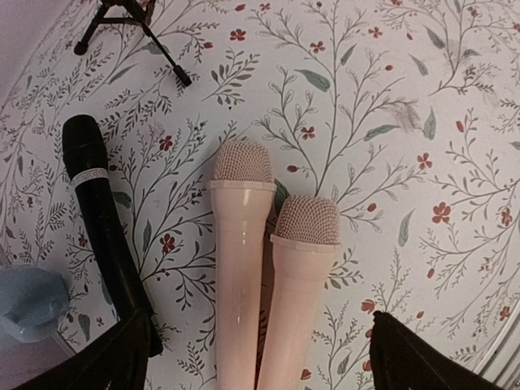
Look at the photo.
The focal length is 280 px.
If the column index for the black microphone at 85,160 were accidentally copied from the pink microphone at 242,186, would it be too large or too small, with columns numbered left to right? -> too large
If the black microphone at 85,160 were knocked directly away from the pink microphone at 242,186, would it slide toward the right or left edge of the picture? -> left
